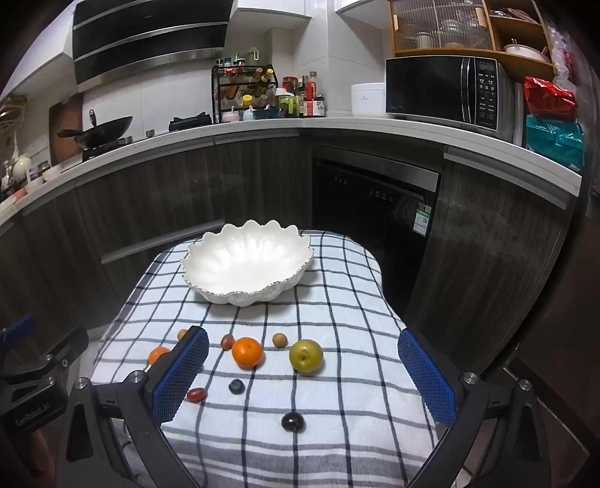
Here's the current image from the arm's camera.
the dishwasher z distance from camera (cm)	68.6
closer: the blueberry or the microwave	blueberry
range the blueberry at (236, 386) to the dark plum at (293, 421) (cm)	9.5
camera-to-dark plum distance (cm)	22.5
